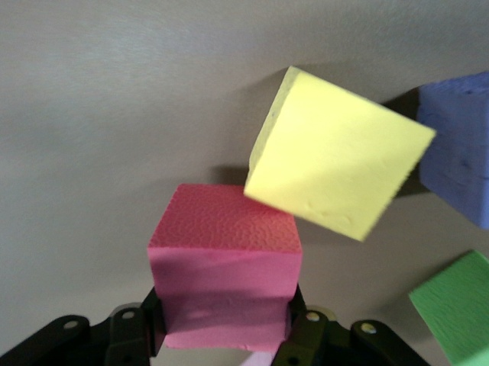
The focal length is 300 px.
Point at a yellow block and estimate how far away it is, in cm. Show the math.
Position in the image: (333, 154)
Edges: (308, 220), (362, 98)
Size in the image = √((362 − 308)² + (220 − 98)²) = 133 px
Actual size ≈ 5.9 cm
Distance from the camera = focal length × actual size ÷ size in the image = 300 × 5.9 ÷ 133 = 13.3 cm
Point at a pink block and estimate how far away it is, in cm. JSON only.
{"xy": [225, 252], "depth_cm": 11.8}
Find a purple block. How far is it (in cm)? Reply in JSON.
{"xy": [454, 104], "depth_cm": 13.8}
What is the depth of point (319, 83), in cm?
11.7
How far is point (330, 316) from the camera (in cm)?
12.9
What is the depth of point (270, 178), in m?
0.13
